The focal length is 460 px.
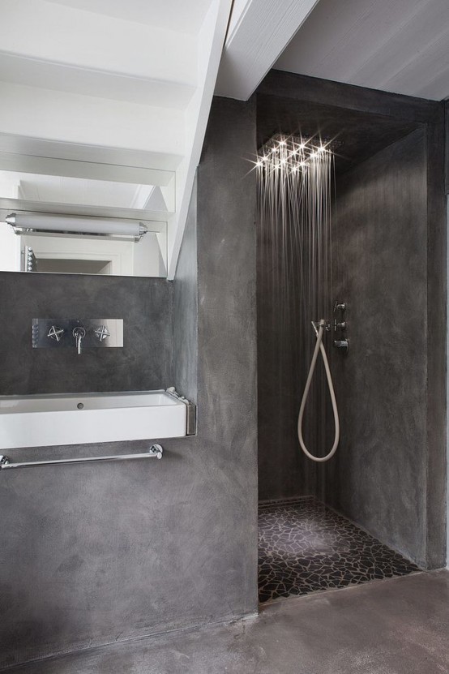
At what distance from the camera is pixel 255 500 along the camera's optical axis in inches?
78.7

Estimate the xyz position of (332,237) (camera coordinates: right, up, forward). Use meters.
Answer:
(0.75, 0.69, 3.21)

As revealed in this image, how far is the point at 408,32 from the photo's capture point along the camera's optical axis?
1.85 m

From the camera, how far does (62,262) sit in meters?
2.17

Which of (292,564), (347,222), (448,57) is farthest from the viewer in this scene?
(347,222)

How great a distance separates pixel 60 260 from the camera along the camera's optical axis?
85.1 inches

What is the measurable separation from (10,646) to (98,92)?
2109 millimetres

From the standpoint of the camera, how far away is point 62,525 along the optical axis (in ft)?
5.68

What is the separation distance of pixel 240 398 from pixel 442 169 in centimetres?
166

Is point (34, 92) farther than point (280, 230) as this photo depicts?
No

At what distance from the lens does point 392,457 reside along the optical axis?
2635 millimetres

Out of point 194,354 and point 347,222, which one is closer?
point 194,354

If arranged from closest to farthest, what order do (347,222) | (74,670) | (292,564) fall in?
(74,670) < (292,564) < (347,222)

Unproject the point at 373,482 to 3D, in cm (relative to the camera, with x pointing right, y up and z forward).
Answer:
(90, -88, 280)

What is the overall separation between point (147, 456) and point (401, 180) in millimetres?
2020

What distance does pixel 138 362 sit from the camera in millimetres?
2379

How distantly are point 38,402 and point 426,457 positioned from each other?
6.38 feet

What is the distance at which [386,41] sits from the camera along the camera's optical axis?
1.90 meters

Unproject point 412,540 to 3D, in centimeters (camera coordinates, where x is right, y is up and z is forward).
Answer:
(101, -109, 248)

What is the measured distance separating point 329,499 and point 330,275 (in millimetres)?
1536

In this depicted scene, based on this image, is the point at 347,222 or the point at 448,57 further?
the point at 347,222

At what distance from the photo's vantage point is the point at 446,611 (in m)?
2.06

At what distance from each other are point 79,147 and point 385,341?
1909mm
